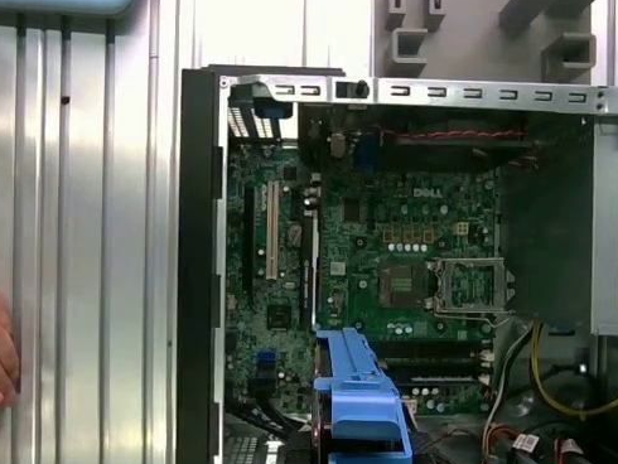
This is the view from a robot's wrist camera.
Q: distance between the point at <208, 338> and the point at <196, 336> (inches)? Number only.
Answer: 0.3
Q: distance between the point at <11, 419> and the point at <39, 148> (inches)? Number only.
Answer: 9.9
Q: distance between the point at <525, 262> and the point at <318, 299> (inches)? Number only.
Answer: 7.0
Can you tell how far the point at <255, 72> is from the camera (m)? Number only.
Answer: 0.330
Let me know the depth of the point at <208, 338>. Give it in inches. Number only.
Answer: 11.4
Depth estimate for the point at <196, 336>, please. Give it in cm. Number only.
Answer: 29.0
